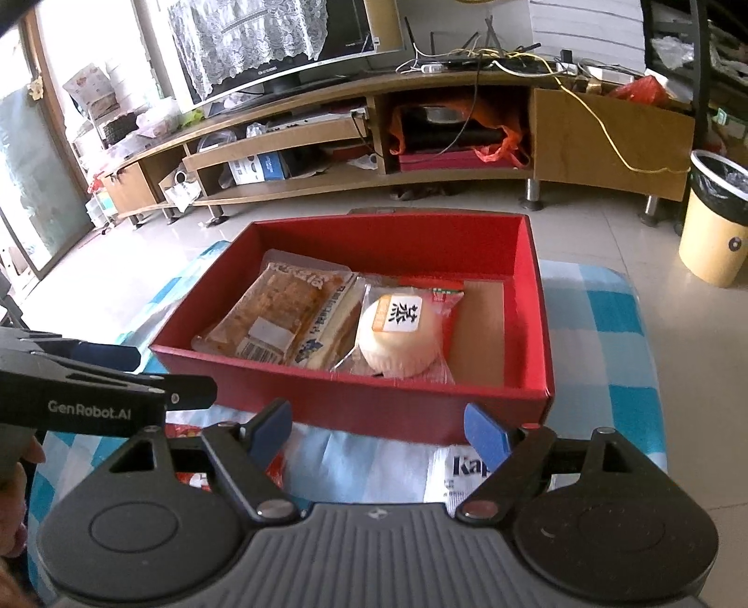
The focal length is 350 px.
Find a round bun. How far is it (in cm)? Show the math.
Position in the image: (391, 353)
Opposite edges: (357, 339), (440, 339)
Apparent span = 440 - 357 = 83 px
True span ≈ 5.5 cm
Distance = focal length * true span / apparent span = 350 * 5.5 / 83 = 23.2 cm
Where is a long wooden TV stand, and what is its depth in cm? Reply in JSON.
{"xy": [572, 150], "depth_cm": 64.4}
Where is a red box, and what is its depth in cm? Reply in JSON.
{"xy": [450, 245], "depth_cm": 31.0}
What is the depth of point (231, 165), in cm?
106.0
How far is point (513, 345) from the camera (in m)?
0.257
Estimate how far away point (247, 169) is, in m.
1.044
